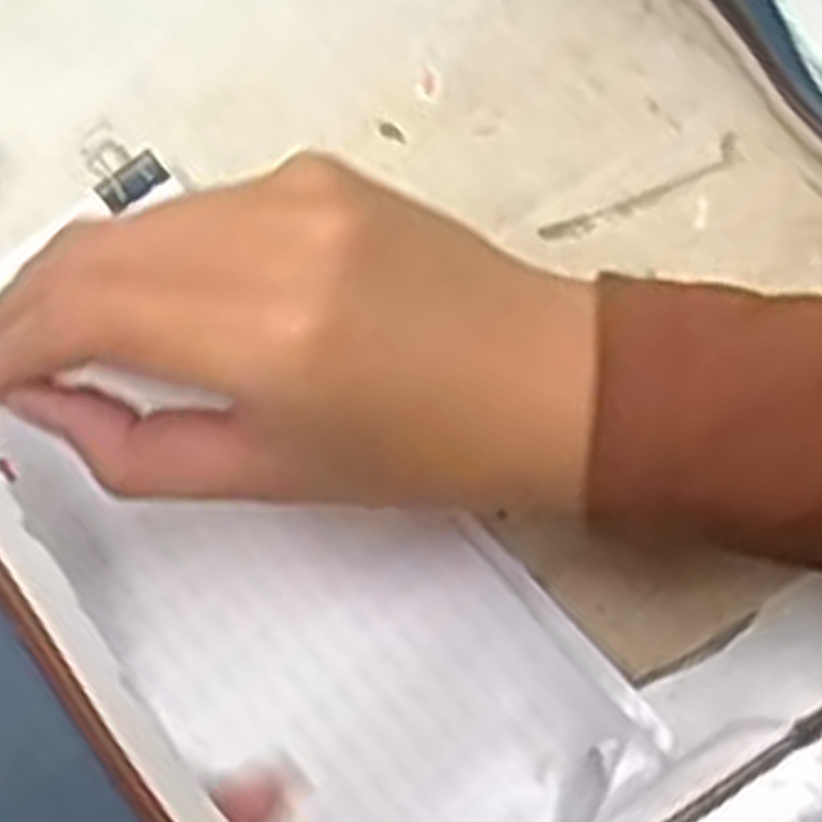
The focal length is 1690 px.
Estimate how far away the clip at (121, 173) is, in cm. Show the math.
Endpoints: (92, 134), (148, 198)
Actual size: about 2.4 cm
Size in pixels = sqrt((148 - 92)^2 + (198 - 134)^2) = 85 px
Distance from the camera = focal length * actual size / size in pixels = 1690 * 2.4 / 85 = 47.7 cm
